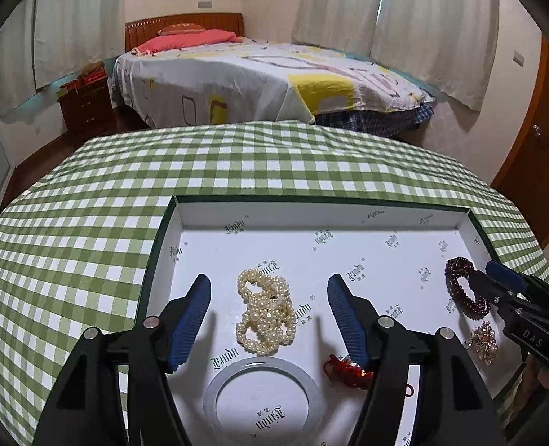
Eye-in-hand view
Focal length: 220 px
Input: what depth is the red-corded gold charm at 347,367 at
Output: 11.0 centimeters
Input: Depth to the white tray at 342,216, please.
Output: 18.7 centimeters
Input: What is the Euclidean distance between the bed at 270,80 and the red-corded gold charm at 347,367?
Output: 44.6 centimeters
Input: Along the viewing direction, how far away is the bed at 270,80?
Output: 36.5 centimeters
Input: please estimate depth for the surface at 292,126
Output: 34.5 centimeters
Input: Which of these is closer to the viewer: the surface at 196,389 or the surface at 283,45?
Output: the surface at 196,389
